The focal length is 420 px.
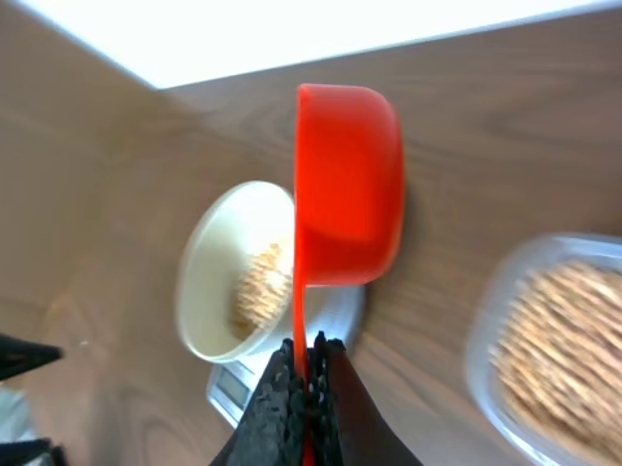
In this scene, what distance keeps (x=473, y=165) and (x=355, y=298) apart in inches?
6.16

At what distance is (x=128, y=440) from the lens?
1.910 feet

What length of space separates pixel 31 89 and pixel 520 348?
3.374ft

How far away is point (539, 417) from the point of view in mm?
224

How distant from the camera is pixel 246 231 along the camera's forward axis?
441 millimetres

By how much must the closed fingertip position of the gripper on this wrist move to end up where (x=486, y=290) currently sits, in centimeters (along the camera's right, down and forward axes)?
(13.6, 0.9, 22.8)

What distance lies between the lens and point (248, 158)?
2.049 feet

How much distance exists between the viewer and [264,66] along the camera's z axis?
67.9 centimetres

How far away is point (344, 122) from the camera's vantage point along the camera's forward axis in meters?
0.099

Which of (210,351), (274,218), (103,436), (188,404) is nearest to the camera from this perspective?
(210,351)

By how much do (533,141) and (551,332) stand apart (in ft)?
0.561

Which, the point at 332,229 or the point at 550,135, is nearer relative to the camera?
the point at 332,229

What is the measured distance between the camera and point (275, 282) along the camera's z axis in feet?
1.380

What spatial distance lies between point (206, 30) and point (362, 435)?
690 millimetres

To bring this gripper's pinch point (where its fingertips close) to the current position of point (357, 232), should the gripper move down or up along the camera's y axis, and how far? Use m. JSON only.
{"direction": "up", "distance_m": 0.034}

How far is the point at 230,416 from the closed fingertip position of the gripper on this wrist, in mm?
390

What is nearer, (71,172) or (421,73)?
(421,73)

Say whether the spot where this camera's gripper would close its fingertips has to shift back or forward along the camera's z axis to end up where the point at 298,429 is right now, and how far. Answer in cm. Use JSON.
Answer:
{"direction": "back", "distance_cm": 2.9}

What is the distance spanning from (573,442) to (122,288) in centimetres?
73.6

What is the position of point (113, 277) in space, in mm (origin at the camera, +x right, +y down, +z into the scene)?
(-390, 88, 815)

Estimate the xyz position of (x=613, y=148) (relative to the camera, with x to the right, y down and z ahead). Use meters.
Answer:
(0.212, -0.059, 0.299)

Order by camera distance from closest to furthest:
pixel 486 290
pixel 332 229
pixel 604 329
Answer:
pixel 332 229, pixel 604 329, pixel 486 290

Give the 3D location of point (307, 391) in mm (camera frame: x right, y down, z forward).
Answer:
(-1, 30, 78)

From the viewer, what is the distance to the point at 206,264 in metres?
0.441

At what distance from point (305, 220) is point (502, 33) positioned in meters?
0.396

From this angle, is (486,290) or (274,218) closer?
(486,290)

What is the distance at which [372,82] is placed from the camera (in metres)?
0.493
